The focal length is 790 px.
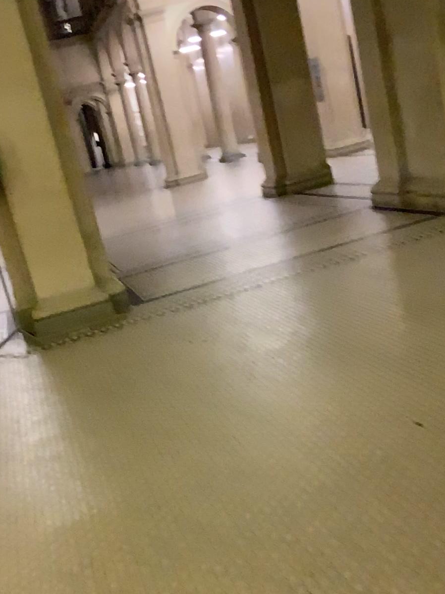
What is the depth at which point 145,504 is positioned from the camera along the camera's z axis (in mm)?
3228

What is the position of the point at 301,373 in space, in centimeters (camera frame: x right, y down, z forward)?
(44, 43, 435)

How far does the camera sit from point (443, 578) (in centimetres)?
232

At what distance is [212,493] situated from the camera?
3.20 metres

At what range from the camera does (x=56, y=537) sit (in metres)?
3.10

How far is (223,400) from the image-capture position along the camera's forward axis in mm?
4222

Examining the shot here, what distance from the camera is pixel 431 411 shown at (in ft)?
11.5

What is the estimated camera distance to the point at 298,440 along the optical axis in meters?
3.52

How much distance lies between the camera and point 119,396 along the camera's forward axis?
464 cm

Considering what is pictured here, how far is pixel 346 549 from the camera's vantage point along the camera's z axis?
2580mm
